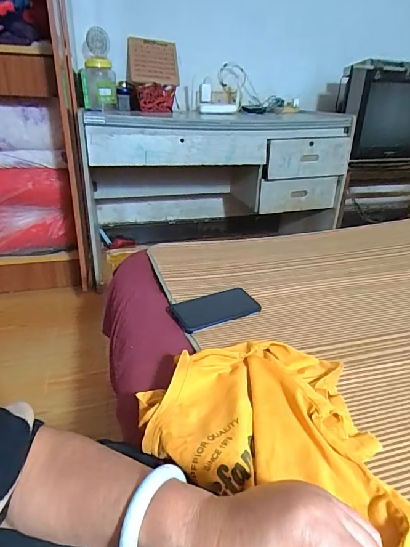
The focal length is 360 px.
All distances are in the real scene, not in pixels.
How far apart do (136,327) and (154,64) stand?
4.886ft

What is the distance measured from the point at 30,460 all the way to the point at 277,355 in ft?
1.08

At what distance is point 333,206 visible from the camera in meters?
1.70

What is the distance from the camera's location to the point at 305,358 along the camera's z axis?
53.0 cm

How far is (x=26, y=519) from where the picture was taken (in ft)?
1.02

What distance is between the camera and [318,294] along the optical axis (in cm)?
74.6

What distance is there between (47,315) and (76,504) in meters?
1.29

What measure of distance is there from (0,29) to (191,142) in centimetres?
82.0

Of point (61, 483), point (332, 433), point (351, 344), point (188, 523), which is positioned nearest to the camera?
point (188, 523)

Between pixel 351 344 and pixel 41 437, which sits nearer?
pixel 41 437

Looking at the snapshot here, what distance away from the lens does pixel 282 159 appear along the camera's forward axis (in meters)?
1.52

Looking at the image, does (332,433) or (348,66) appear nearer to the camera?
(332,433)

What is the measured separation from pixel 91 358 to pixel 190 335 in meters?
0.74

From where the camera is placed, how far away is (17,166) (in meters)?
1.44

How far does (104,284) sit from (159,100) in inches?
35.84

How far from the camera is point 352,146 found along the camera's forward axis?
1587 mm

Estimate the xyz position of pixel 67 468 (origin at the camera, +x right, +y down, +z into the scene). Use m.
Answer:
(-0.115, 0.163, 0.305)

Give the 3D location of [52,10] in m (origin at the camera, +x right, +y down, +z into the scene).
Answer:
(-0.503, -0.866, 1.199)

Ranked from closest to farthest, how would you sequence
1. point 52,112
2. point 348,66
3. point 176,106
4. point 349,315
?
point 349,315 < point 52,112 < point 348,66 < point 176,106

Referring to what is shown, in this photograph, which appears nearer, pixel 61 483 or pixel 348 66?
pixel 61 483

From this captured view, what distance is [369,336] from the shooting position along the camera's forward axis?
24.80 inches

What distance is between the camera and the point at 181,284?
0.76 m

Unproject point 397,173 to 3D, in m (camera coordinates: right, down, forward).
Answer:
(0.988, -0.514, 1.871)
